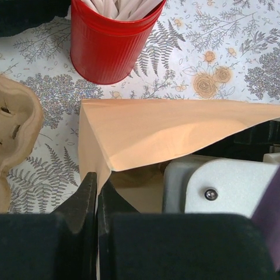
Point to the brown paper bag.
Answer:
(169, 128)

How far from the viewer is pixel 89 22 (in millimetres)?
263

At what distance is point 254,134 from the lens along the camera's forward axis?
0.159 meters

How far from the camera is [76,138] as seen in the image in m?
0.367

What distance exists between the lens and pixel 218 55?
1.522 ft

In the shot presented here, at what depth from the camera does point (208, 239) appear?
0.034m

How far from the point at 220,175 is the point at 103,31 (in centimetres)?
22.3

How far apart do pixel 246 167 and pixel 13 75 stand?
36.4 centimetres

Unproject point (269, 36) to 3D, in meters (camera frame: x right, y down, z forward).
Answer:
(0.236, -0.192, 0.502)

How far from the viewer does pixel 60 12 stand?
0.317 metres

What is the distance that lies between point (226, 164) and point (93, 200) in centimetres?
5.3

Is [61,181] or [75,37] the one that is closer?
[75,37]

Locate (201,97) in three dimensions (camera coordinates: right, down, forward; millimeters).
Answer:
(99, -72, 438)

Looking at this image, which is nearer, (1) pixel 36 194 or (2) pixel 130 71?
(1) pixel 36 194

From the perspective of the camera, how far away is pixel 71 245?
4.6cm

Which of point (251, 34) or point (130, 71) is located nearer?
point (130, 71)

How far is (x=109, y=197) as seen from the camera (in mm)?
100
